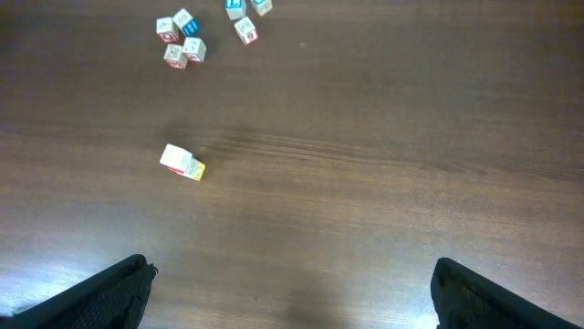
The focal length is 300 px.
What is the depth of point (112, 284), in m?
0.076
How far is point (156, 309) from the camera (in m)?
0.479
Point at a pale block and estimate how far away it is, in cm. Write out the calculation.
Position in the image: (193, 47)
Edge pixels: (182, 47), (205, 50)
Apparent size = sqrt((205 - 182)^2 + (50 - 47)^2) = 23 px
True size: about 4.0 cm
Depth = focal length * true size / apparent size = 300 * 4.0 / 23 = 52.2 cm
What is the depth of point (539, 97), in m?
0.487
